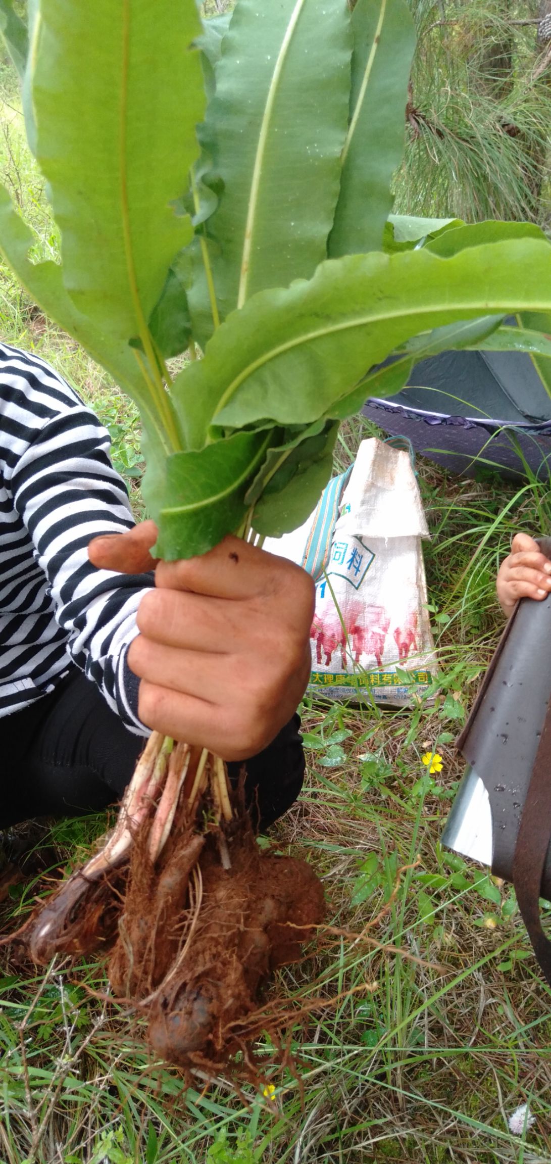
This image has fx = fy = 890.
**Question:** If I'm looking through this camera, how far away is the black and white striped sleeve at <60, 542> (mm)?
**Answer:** 620 millimeters

